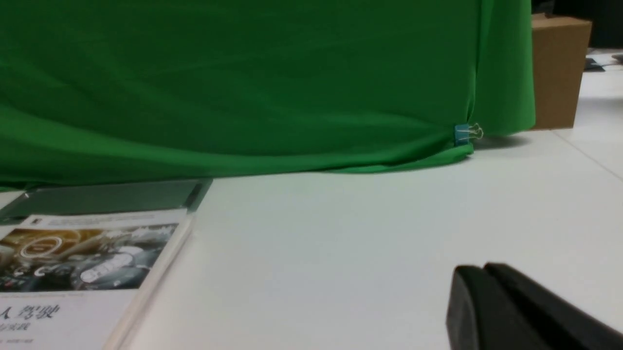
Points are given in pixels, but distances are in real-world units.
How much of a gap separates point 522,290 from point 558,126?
67.0cm

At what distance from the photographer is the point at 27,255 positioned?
0.443 meters

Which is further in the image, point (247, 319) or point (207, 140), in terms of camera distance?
point (207, 140)

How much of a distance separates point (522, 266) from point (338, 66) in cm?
32.7

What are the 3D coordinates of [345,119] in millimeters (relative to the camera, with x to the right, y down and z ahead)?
(34, -87, 607)

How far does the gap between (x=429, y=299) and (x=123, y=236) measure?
0.314 metres

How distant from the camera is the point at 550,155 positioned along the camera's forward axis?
605mm

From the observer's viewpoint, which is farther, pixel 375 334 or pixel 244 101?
pixel 244 101

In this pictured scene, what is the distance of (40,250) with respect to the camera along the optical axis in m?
0.451

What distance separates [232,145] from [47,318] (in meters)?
0.336

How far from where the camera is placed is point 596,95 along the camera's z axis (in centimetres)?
82.3

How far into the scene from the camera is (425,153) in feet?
2.040

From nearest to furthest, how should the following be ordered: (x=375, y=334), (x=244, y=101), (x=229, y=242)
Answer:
(x=375, y=334) < (x=229, y=242) < (x=244, y=101)

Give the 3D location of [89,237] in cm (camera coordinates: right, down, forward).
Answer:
(-24.3, 5.8, 46.7)

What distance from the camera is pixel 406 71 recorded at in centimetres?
57.3

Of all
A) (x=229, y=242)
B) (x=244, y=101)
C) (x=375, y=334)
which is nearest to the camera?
(x=375, y=334)

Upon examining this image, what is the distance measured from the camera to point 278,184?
60.6 centimetres

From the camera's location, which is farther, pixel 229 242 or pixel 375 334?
pixel 229 242

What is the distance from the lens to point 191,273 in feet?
1.421

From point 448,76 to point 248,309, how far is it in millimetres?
391

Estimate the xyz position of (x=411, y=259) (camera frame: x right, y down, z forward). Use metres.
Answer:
(0.086, 0.073, 0.419)

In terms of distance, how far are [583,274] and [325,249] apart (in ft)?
0.755

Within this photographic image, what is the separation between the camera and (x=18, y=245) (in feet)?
1.515
